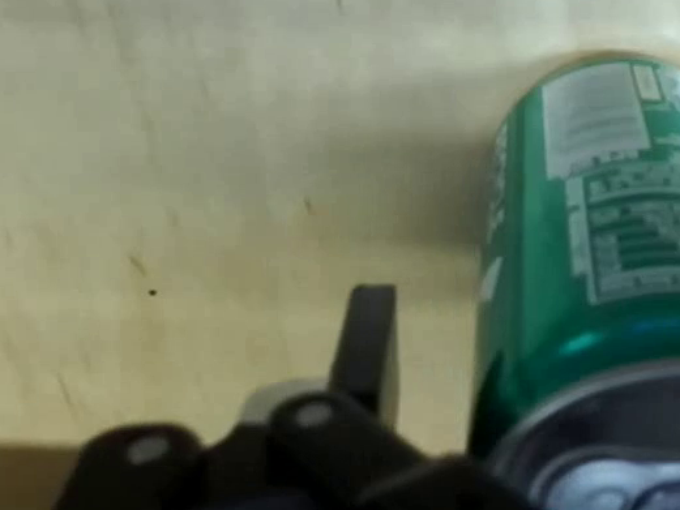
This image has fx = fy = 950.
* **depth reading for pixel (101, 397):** 11 inches
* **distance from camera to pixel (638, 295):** 5 inches
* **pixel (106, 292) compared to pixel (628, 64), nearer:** pixel (628, 64)
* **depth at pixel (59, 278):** 10 inches
